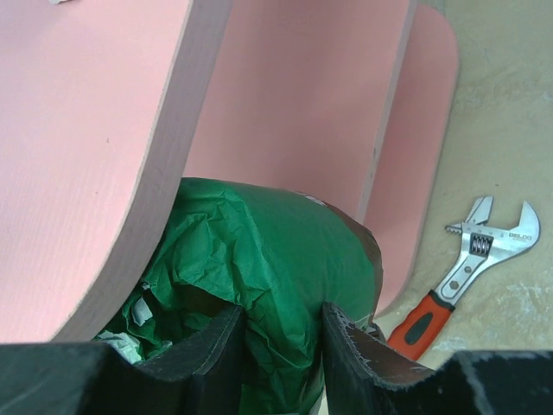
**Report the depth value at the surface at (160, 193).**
11.8 cm.

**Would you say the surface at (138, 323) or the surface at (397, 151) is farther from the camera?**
The surface at (397, 151).

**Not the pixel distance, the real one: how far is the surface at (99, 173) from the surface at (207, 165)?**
21.4 cm.

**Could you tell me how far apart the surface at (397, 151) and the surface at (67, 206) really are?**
36.0 cm.

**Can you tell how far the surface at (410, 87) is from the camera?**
42.4 cm.

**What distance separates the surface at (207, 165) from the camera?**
33.5 cm.

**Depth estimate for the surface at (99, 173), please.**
12.2 cm.

